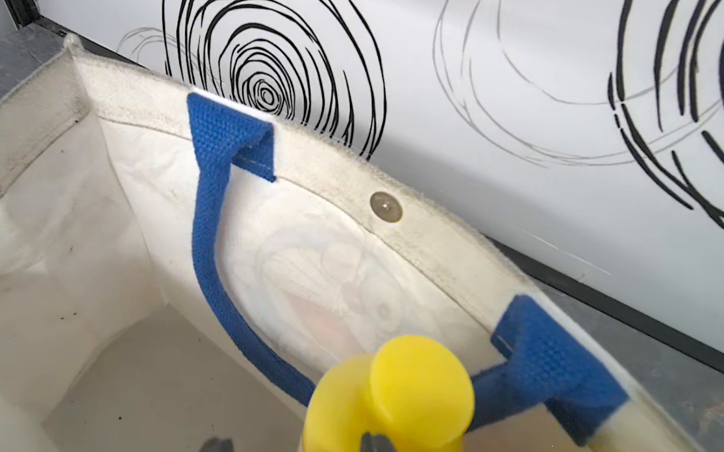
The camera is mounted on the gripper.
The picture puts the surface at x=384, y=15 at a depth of 15.7in.
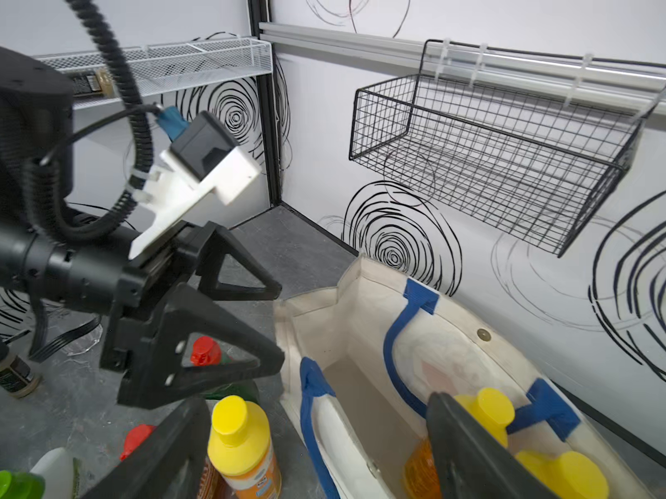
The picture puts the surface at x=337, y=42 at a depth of 20.0in.
